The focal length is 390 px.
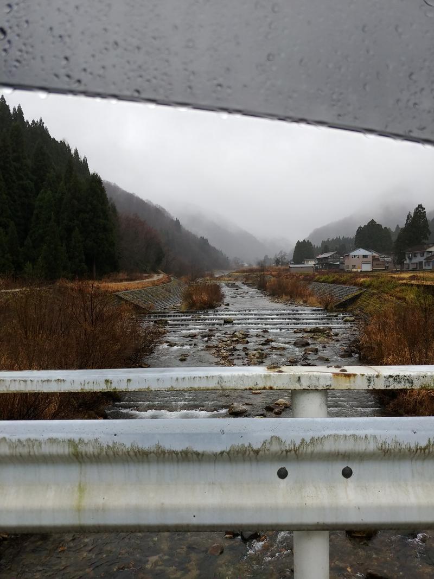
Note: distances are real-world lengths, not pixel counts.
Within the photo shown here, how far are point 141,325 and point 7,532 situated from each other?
40.0ft

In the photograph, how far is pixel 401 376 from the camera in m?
1.68

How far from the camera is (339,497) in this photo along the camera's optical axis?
131 centimetres

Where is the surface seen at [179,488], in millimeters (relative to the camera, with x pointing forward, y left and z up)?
(1322, 129, -680)

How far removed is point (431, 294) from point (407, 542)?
13.3 m

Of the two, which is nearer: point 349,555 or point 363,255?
point 349,555

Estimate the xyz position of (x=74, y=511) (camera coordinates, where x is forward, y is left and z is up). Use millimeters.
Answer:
(1320, 487, -761)

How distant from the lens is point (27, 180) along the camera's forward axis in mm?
36500

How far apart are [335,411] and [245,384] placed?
17.7 ft

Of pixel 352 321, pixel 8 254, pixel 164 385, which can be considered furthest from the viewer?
pixel 8 254

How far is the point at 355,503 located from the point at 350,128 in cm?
132

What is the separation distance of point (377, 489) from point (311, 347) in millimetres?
11330

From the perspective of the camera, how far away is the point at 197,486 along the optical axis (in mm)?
1322

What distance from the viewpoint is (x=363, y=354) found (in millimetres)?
10055

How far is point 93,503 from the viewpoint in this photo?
1.32m

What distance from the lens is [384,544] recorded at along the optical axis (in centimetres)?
325

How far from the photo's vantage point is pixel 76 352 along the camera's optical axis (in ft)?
23.7

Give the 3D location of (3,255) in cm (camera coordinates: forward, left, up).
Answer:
(2988, 1653, 265)

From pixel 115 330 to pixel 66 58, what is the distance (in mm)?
8252

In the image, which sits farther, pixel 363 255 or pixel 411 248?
pixel 363 255

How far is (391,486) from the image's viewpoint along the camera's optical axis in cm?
131

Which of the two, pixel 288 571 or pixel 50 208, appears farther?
pixel 50 208

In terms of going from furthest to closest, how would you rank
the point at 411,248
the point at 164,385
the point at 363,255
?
1. the point at 363,255
2. the point at 411,248
3. the point at 164,385
